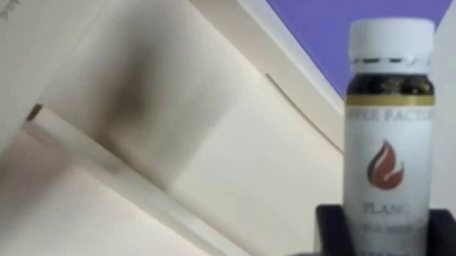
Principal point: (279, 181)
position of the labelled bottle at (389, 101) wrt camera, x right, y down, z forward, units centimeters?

(2.8, -2.0, 14.8)

